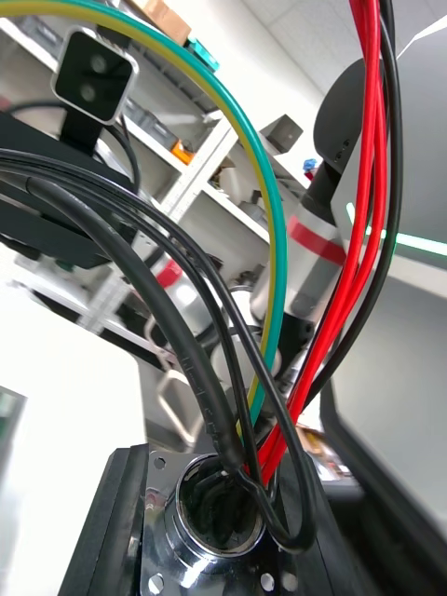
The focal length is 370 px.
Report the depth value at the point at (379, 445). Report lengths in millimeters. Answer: 193 mm
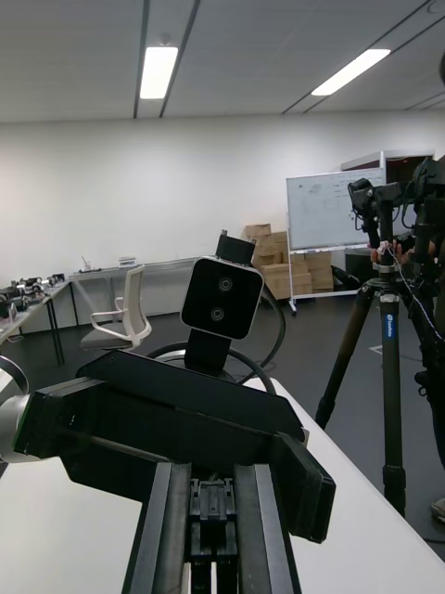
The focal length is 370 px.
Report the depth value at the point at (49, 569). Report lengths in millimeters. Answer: 560 mm
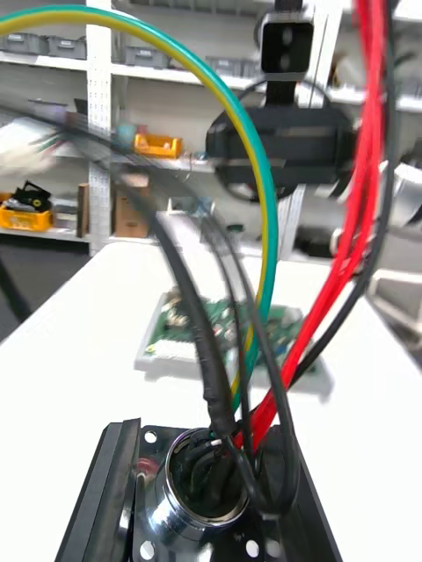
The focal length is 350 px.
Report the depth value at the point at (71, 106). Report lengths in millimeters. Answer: 2521 mm
